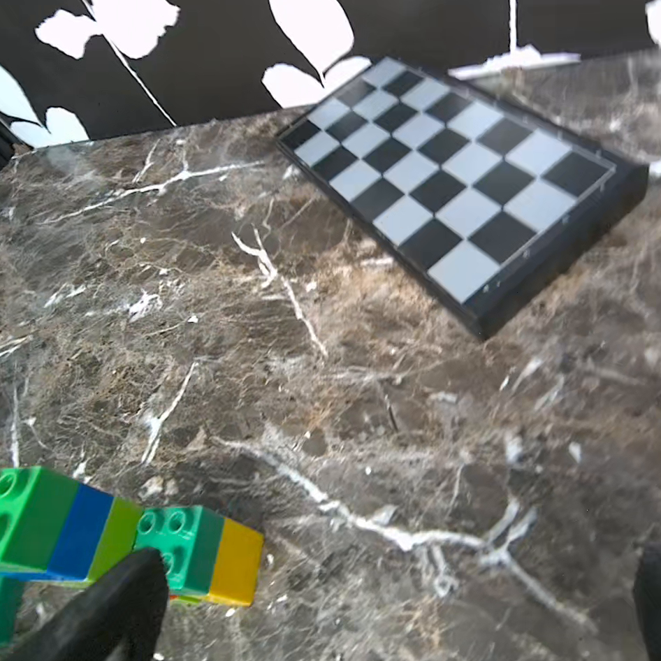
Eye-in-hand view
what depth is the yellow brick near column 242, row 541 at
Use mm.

Looks like 243 millimeters.

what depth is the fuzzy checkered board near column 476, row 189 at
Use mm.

Looks like 320 millimeters.

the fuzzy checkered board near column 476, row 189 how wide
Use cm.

Looks like 14.3 centimeters.

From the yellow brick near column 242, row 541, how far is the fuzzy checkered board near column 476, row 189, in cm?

roughly 24.1 centimeters

